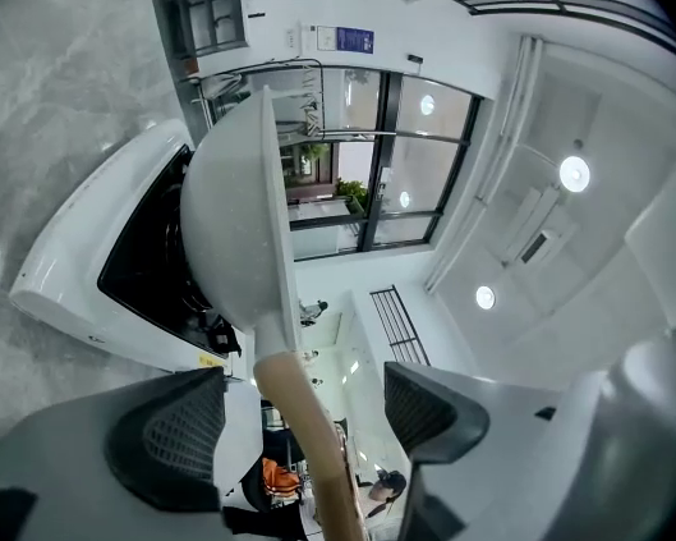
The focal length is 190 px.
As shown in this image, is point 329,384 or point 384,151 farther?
point 329,384

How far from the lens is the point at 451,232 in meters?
3.623

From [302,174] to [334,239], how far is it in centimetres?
126.4

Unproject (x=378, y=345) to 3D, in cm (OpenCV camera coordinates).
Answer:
(85.5, 152.9, 379.2)

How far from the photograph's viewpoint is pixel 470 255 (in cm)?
384.8

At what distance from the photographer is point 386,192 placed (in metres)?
3.105

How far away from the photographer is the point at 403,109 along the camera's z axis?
2.083 metres

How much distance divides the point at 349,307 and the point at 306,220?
258.1cm

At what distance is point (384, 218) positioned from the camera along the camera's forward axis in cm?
338.0

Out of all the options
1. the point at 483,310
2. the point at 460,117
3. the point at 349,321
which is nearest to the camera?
the point at 460,117

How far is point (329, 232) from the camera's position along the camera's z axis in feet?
10.942

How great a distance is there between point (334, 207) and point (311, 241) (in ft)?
2.328

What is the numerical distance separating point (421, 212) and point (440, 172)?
82.7 centimetres

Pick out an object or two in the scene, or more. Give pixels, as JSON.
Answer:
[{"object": "handle", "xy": [312, 457]}]

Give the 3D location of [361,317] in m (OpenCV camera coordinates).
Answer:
(0.511, 1.028, 4.155)

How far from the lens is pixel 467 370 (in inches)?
138.42

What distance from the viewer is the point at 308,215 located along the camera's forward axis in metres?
3.101

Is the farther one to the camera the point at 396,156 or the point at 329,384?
the point at 329,384
